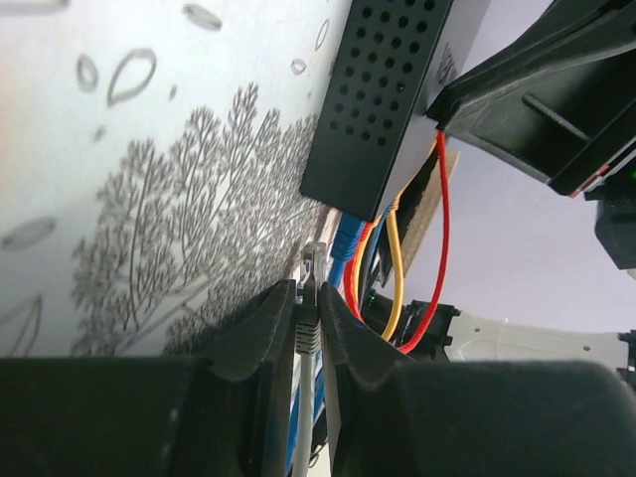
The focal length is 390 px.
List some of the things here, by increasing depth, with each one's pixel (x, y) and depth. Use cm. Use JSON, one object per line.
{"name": "black perforated box", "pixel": [373, 134], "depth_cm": 11.1}
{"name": "blue cable", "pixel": [346, 239], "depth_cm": 16.4}

